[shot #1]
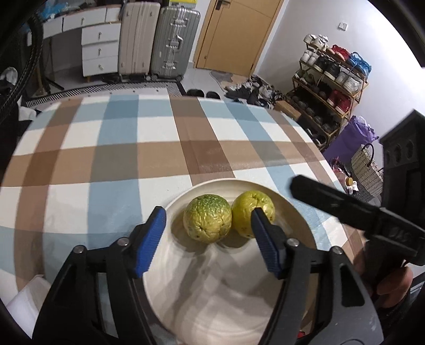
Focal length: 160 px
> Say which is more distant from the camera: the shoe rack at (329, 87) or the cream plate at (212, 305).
the shoe rack
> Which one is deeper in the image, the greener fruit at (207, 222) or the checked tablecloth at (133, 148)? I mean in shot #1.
the checked tablecloth
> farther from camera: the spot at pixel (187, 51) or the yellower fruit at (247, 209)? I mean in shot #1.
the spot at pixel (187, 51)
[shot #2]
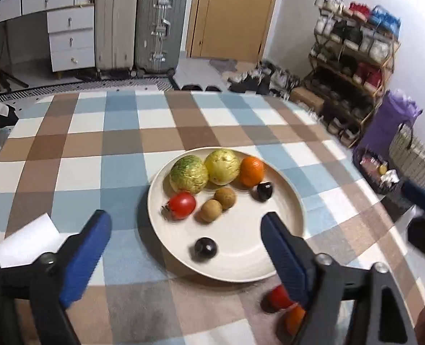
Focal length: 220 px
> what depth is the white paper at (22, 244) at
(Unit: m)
about 0.141 metres
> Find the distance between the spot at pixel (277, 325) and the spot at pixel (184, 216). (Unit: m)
about 0.163 metres
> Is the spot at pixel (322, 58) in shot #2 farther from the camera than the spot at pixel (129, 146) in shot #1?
yes
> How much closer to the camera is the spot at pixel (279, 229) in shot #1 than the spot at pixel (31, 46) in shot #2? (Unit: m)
1.135 metres
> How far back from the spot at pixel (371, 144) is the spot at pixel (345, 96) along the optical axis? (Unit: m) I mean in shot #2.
about 0.204 metres
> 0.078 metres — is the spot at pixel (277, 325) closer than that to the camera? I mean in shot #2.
no
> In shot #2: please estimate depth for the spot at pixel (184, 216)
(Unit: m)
about 0.243 metres
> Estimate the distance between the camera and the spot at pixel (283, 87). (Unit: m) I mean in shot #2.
about 1.796 metres
